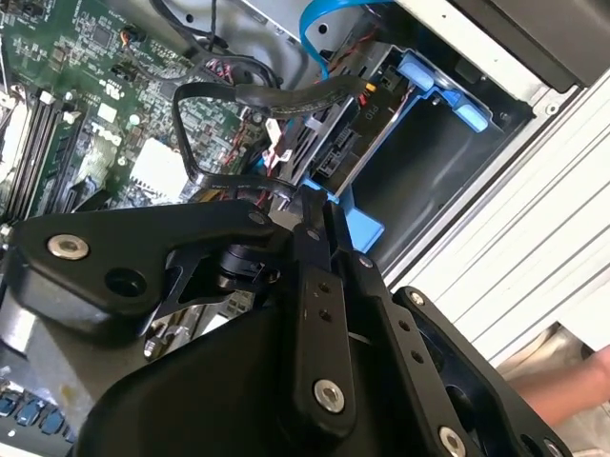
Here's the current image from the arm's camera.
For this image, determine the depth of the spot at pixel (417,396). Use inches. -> 2.9 in
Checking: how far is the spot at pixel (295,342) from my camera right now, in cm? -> 7.6 cm
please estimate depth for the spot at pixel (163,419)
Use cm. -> 5.8 cm
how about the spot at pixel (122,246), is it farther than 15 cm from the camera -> no
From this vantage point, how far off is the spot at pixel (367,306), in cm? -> 10.4 cm
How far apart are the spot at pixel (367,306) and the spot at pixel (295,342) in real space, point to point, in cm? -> 3.4 cm
